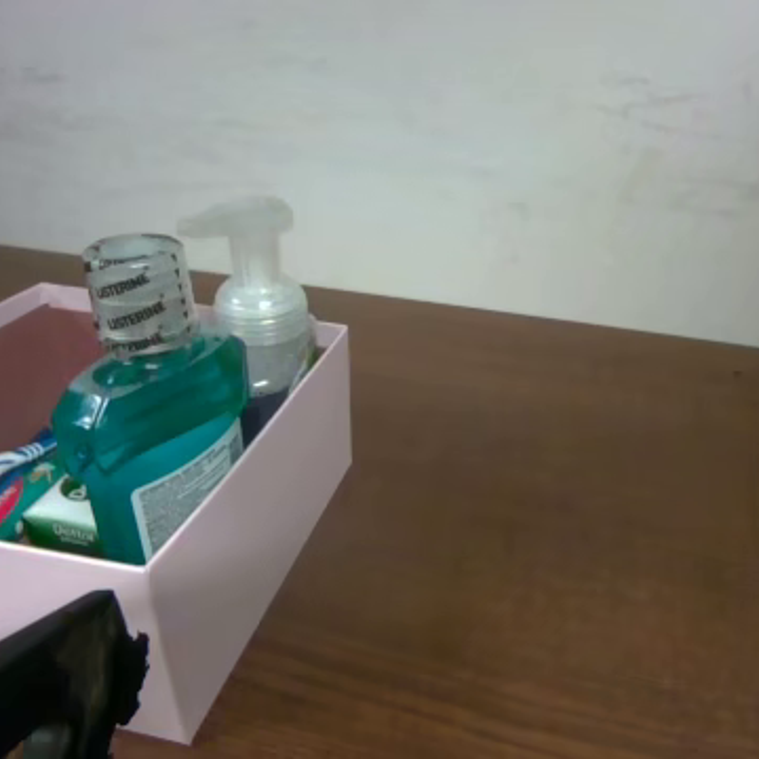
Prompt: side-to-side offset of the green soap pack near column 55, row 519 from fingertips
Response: Something like 19.3 cm left.

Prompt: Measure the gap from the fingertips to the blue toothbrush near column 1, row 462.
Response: It's 36.0 cm.

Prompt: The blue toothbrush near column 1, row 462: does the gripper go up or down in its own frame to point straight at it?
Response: You'd move down.

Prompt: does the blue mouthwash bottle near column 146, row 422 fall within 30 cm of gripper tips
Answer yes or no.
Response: Yes

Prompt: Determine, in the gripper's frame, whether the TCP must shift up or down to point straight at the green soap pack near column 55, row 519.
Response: Move down.

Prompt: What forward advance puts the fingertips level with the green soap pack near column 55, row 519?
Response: The green soap pack near column 55, row 519: 19.5 cm.

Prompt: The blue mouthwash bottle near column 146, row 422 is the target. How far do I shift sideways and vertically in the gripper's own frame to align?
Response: You'd move 10.7 cm left and 4.1 cm down.

